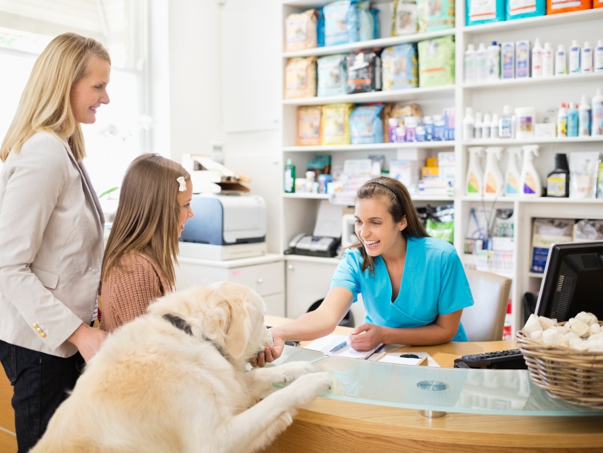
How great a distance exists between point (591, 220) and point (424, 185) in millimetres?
1061

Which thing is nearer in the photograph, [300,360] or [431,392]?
[431,392]

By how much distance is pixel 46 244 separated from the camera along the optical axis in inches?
57.5

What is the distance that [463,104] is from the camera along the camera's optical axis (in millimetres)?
3647

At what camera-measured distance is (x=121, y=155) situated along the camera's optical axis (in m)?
4.45

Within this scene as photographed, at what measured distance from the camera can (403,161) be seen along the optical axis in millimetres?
3958

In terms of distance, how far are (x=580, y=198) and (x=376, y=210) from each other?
1.75 metres

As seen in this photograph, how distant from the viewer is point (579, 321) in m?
1.17

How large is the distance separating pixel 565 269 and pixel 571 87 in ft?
8.28

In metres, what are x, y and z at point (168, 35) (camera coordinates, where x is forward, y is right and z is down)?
(4.43, -1.07, -1.53)

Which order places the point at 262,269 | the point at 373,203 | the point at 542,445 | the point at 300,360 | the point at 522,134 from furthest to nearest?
1. the point at 262,269
2. the point at 522,134
3. the point at 373,203
4. the point at 300,360
5. the point at 542,445

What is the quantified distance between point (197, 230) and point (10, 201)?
8.77 ft

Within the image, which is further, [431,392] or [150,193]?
[150,193]

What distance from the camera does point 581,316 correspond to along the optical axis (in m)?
1.21

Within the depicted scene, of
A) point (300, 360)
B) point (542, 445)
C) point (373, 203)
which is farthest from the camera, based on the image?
point (373, 203)

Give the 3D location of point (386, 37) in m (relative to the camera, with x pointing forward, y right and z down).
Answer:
(4.20, 0.64, -1.43)

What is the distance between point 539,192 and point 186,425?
2.99m

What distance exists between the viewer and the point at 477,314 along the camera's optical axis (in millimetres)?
2482

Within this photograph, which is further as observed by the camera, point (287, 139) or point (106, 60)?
point (287, 139)

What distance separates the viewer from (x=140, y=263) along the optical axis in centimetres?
146

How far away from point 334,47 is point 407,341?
268 cm

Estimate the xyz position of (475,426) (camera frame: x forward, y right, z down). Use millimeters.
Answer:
(1130, 355, 408)

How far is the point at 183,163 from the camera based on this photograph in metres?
4.39
